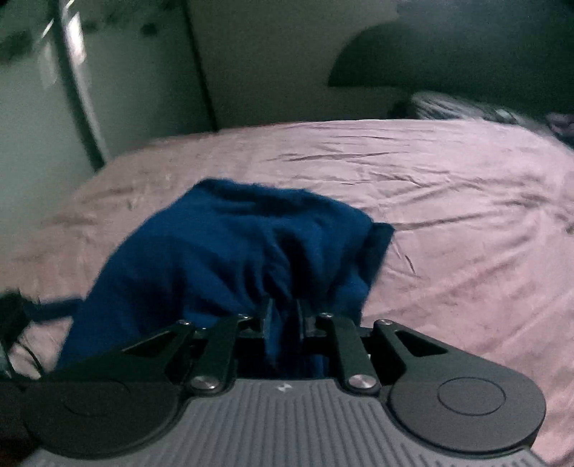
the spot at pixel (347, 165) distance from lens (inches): 14.1
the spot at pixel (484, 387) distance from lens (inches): 1.7
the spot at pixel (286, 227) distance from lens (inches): 7.4
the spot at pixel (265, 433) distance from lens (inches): 1.6
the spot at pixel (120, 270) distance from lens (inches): 7.1
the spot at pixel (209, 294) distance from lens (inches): 5.9
